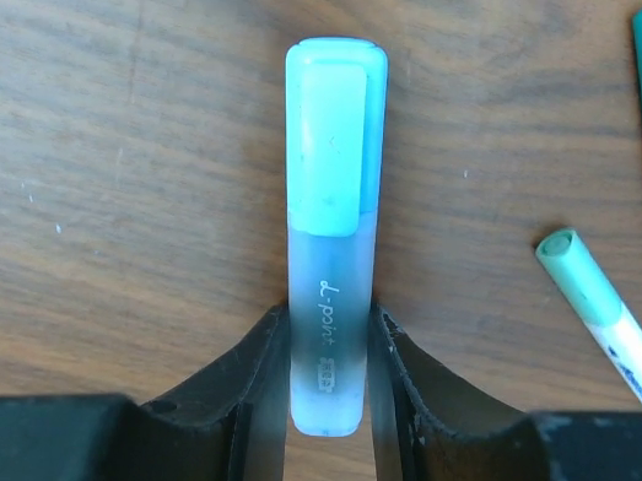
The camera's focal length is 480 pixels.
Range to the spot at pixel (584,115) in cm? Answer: ~12.6cm
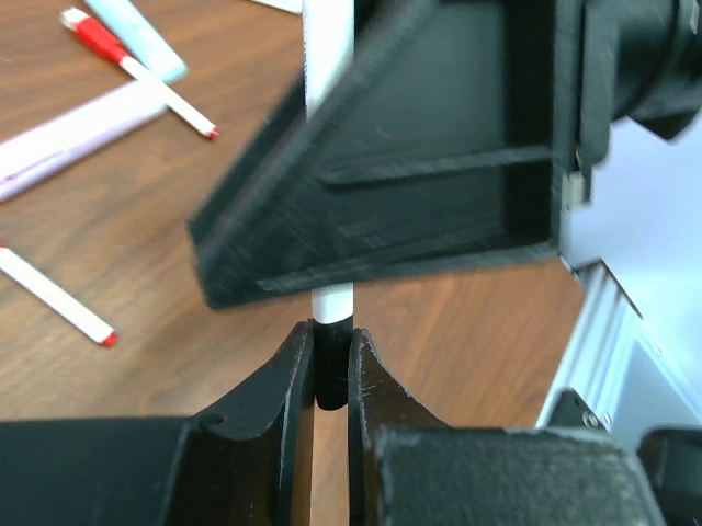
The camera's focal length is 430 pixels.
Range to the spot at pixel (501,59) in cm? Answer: ~9.2cm
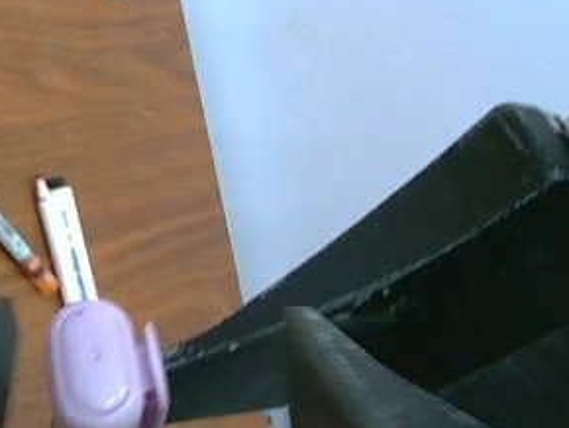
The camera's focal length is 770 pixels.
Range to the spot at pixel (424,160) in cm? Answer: ~61.3cm
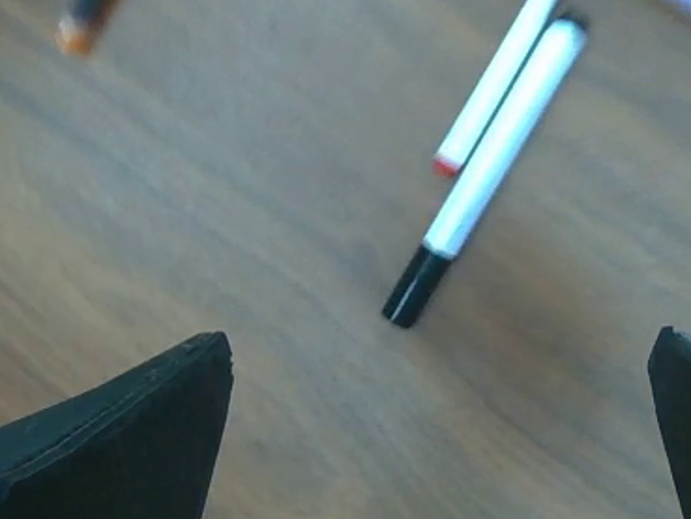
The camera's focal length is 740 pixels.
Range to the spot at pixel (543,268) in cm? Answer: ~25.2cm
